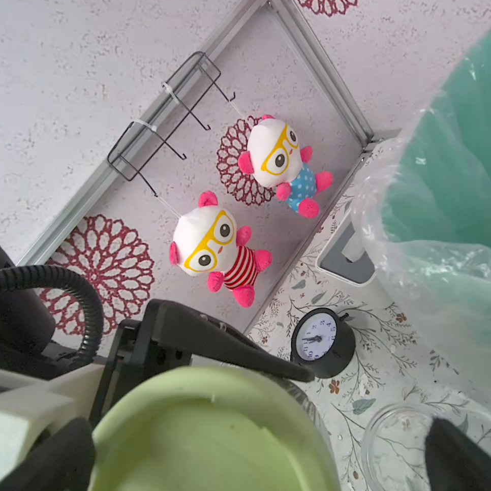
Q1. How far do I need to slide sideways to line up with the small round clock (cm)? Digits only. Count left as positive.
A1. -8.7

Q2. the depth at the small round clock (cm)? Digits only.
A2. 48.7

